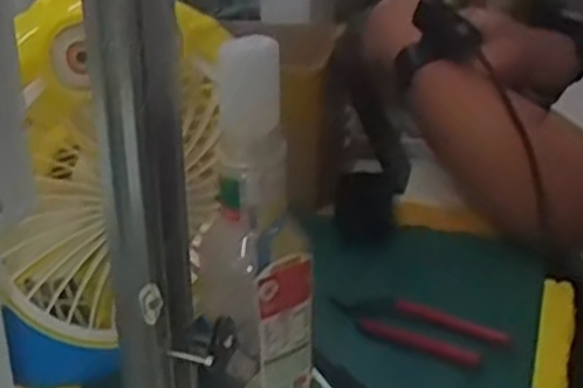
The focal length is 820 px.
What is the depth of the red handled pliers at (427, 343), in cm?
62.7
